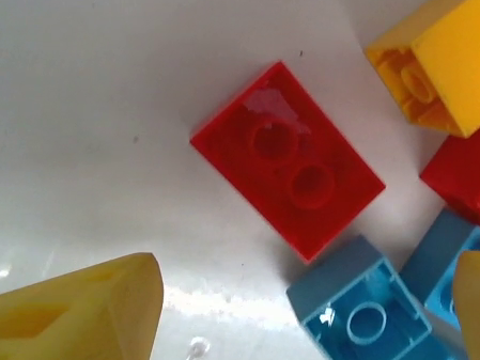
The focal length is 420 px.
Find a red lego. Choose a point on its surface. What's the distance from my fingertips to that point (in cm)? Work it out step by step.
Where the fingertips would meet: at (306, 274), depth ≈ 9.4 cm
Red lego: at (287, 172), depth ≈ 11.5 cm
Ahead = object depth - fingertip depth = 11.5 - 9.4 = 2.1 cm
Right of the fingertips ≈ -0.5 cm
Down from the fingertips ≈ -2.0 cm
Total distance = sqrt(ahead^2 + right^2 + down^2) = sqrt(2.1^2 + (-0.5)^2 + (-2.0)^2) = 2.9 cm
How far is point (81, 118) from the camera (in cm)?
12.0
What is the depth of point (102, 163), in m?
0.123
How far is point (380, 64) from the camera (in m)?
0.139
